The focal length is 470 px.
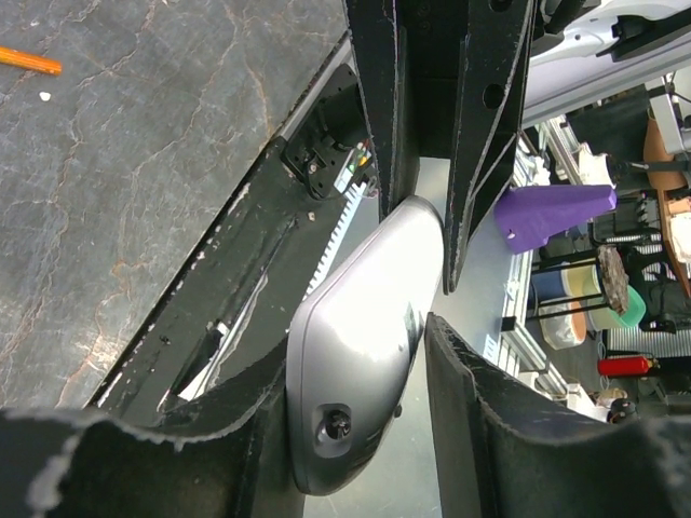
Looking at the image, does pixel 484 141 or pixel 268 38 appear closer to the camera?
pixel 484 141

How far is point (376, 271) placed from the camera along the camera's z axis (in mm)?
120

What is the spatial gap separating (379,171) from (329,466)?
0.423 feet

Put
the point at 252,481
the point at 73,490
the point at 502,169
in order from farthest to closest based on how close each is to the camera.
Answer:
the point at 502,169 > the point at 252,481 > the point at 73,490

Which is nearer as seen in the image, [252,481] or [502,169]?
[252,481]

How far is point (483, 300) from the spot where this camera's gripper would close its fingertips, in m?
0.67

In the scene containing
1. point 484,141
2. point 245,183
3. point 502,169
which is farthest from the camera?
point 245,183

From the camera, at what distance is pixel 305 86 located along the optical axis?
1.819ft

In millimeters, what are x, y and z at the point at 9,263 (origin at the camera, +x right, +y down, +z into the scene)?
(-215, 3, 311)

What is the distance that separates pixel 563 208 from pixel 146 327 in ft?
2.32

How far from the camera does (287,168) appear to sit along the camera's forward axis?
0.51 metres

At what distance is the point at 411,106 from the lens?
20.3 centimetres

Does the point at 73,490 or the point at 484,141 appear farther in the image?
the point at 484,141

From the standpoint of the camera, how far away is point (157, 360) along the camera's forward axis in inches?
14.43

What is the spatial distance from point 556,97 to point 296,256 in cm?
52.3

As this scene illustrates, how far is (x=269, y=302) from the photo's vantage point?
44.9 centimetres

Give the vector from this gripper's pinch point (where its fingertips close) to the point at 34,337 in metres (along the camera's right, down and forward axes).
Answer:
(-0.209, 0.031, 0.164)

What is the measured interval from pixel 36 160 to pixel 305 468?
0.33 metres

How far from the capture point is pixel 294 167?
50.6 cm

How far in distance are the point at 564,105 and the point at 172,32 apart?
1.928 feet

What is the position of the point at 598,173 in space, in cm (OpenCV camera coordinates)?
(75.1, -25.5, 132.3)

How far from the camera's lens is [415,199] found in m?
0.20

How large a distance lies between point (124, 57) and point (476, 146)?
342 mm

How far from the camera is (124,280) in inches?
14.24

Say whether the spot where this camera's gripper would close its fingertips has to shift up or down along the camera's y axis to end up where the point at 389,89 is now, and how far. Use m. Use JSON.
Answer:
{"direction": "up", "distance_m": 0.089}

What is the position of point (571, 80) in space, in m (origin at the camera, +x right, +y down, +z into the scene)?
(0.350, -0.277, 0.691)

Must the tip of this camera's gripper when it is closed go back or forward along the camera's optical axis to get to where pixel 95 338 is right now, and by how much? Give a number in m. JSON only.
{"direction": "forward", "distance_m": 0.190}
